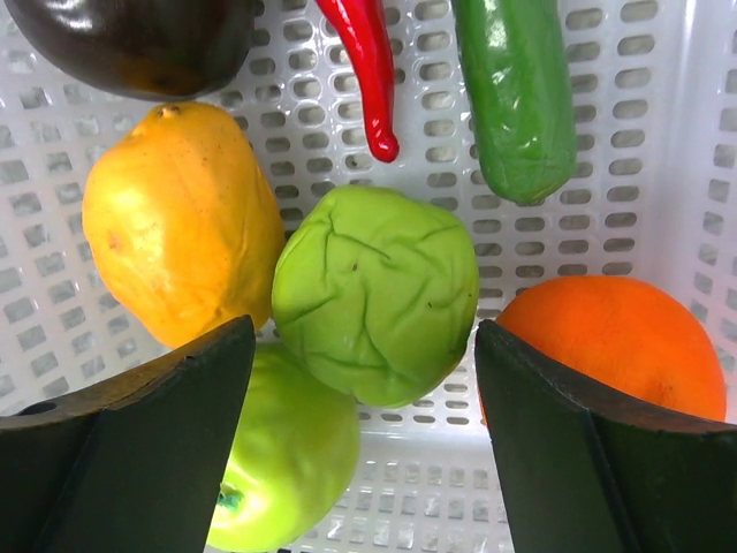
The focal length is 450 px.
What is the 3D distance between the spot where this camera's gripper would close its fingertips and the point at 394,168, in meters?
0.064

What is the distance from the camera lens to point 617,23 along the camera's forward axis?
139 mm

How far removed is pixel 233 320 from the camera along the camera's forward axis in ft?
0.461

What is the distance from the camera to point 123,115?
0.529 ft

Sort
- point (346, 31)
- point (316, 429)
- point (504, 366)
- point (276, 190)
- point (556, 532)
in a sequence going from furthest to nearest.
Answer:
point (276, 190)
point (316, 429)
point (346, 31)
point (504, 366)
point (556, 532)

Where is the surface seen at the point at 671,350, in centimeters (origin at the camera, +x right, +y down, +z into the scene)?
(8.3, 2.2, 12.6)

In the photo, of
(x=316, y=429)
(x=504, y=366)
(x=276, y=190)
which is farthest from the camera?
(x=276, y=190)

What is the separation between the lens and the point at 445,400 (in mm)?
209

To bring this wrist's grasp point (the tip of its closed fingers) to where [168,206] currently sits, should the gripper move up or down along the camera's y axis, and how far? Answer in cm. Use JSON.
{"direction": "up", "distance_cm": 3.8}

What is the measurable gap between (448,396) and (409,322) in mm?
94

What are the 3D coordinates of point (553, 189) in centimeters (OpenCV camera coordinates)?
(5.4, -2.6, 13.9)

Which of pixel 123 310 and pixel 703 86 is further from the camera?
pixel 123 310

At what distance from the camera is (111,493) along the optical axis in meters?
0.072

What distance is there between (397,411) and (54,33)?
7.48 inches

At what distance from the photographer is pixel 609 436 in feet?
0.204

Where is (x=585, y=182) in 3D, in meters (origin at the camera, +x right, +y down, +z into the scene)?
(0.074, -0.033, 0.160)

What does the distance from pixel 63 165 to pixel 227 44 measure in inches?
2.64

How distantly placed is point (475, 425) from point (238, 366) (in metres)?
0.123

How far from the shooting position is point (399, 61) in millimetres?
156

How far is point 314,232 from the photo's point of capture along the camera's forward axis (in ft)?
0.440

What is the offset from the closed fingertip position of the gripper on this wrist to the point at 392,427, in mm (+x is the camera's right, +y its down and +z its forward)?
(13, 58, 74)

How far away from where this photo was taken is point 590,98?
0.489 ft

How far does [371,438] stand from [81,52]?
0.633ft

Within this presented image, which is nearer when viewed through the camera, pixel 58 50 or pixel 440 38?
pixel 58 50

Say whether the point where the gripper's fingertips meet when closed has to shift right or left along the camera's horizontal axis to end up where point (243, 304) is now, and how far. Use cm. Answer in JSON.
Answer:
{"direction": "left", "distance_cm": 3.9}

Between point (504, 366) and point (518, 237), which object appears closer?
point (504, 366)

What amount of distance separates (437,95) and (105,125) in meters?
0.116
